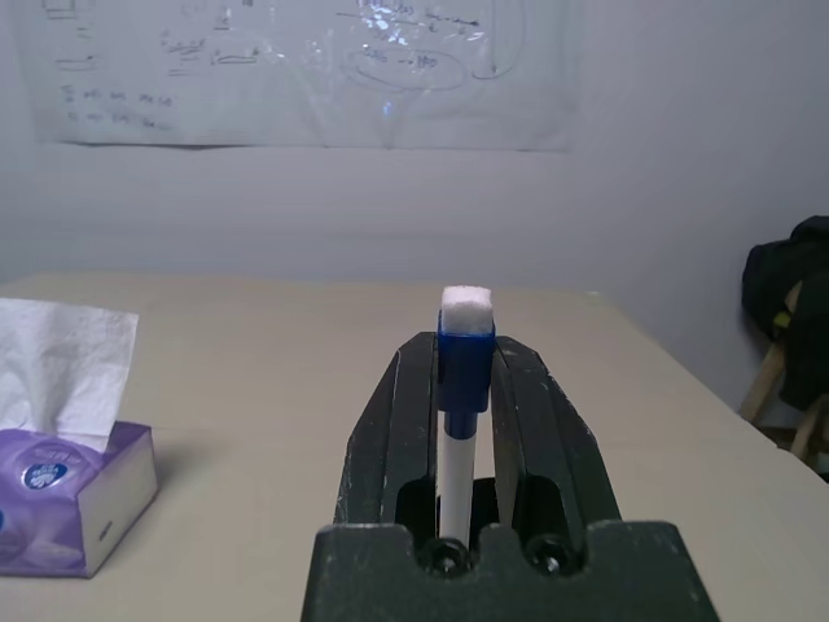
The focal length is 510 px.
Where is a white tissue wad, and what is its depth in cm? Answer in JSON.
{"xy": [65, 353], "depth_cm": 35.6}
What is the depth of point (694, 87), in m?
1.305
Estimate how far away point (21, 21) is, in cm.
127.1
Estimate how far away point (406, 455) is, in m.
0.084
